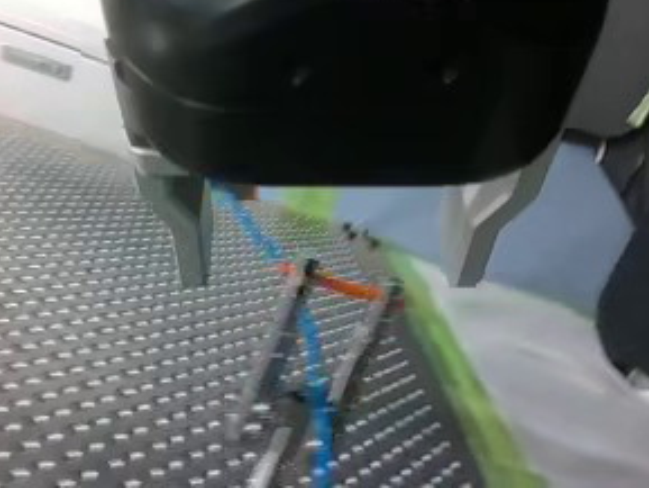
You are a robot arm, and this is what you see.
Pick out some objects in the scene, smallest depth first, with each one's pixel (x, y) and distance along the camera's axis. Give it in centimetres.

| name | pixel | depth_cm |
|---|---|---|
| metal post | [279, 345] | 18.8 |
| green tape | [499, 457] | 45.9 |
| green tape | [313, 201] | 85.3 |

